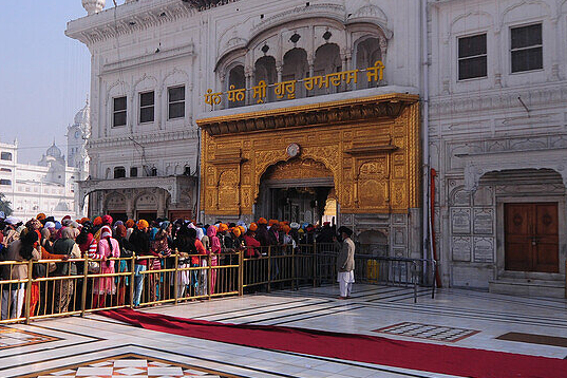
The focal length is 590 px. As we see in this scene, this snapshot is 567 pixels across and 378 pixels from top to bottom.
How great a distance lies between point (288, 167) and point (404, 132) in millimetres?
3527

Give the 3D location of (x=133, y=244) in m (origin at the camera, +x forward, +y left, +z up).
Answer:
(9.81, 2.55, -0.94)

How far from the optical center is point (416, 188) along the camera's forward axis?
49.5ft

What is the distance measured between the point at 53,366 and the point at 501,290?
35.4ft

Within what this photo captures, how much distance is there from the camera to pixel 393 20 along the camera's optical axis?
16.1 meters

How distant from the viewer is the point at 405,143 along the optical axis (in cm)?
1540

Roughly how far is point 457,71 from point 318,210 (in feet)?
28.7

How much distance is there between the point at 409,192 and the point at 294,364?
32.2 feet

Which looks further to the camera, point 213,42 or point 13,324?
point 213,42

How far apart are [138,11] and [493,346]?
1738 cm

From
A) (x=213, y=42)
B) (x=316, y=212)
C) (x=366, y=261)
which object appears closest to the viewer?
(x=366, y=261)

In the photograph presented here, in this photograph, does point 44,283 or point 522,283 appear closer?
point 44,283

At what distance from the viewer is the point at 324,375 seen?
5579mm

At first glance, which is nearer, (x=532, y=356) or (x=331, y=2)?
(x=532, y=356)

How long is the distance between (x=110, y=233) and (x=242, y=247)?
343 centimetres

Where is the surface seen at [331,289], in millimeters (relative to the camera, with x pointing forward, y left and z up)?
(13358, -977, -2207)

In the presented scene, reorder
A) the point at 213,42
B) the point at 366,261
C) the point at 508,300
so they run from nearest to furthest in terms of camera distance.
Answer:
the point at 508,300
the point at 366,261
the point at 213,42

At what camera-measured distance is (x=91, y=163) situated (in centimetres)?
2185

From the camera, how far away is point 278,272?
12.9 m

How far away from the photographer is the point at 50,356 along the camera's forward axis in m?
5.65

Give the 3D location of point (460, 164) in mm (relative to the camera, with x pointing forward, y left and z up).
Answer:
(14707, -4007, 576)

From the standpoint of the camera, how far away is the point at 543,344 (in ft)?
25.5

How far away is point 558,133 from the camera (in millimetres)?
13928
